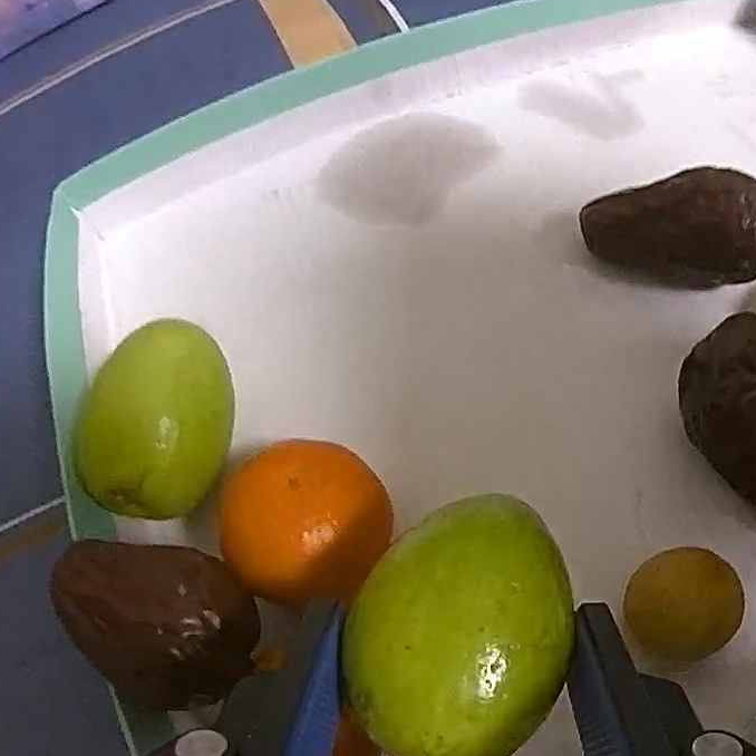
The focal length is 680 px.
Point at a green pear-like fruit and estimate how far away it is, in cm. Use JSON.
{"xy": [459, 630], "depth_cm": 10.2}
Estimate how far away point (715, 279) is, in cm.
17.9
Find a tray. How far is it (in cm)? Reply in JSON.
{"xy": [367, 223], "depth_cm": 21.3}
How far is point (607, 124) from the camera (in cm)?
22.3
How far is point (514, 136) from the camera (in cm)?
22.2
